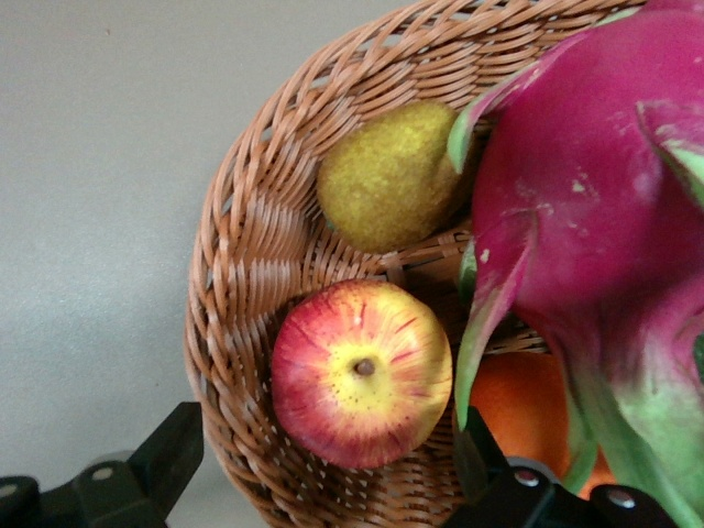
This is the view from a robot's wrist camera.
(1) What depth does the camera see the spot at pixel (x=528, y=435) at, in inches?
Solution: 6 inches
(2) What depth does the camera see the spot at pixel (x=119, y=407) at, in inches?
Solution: 9 inches
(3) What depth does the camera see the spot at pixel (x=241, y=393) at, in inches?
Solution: 7 inches
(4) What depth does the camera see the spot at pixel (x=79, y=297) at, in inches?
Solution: 9 inches
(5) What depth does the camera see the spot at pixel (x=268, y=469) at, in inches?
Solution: 6 inches
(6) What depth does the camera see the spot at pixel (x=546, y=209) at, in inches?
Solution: 5 inches
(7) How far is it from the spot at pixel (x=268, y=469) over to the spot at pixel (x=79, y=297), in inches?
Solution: 5 inches
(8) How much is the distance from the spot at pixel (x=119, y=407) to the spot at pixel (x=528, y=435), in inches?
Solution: 8 inches
